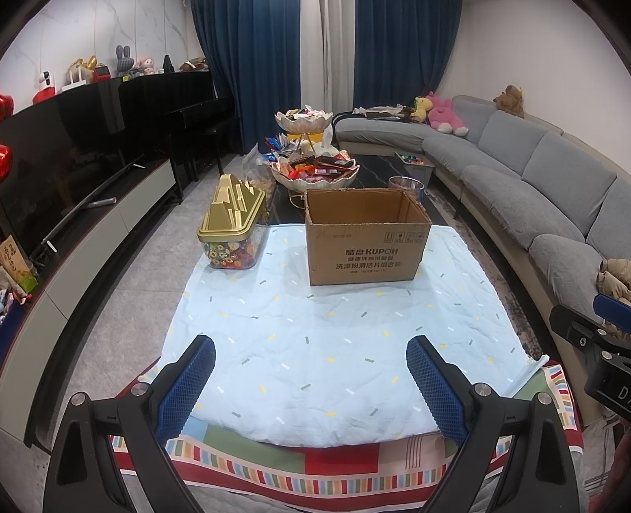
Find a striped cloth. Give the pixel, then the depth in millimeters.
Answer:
(314,468), 291 millimeters

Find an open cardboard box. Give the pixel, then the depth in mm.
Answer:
(364, 236), 437 mm

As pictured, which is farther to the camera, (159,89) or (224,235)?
(159,89)

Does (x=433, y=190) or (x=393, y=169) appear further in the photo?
(x=433, y=190)

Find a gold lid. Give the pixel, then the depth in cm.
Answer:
(233, 228), 49.7 cm

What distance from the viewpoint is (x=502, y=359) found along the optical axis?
0.35m

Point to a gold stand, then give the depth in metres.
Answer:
(306, 120), 0.683 metres

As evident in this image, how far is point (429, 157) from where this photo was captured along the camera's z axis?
176.7 cm

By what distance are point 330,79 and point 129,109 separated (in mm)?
1962

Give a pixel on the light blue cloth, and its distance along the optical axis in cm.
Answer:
(333,338), 41.8 cm

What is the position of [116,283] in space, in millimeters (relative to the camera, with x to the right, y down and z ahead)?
(-1116, 134, 1071)

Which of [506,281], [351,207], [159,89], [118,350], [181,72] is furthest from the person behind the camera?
[181,72]

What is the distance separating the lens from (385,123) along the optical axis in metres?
1.91

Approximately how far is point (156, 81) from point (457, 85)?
122.52 inches

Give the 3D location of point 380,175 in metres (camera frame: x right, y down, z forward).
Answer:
(0.277, -0.346, 1.005)

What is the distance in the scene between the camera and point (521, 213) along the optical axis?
820mm

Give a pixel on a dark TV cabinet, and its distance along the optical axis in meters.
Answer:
[109,213], 0.952 meters

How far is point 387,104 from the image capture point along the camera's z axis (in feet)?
7.78

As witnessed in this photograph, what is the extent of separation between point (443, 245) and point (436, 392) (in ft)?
2.04

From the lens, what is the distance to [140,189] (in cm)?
120.6

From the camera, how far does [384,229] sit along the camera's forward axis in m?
0.43

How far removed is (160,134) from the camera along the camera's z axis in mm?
1423

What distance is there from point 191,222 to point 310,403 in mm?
1505
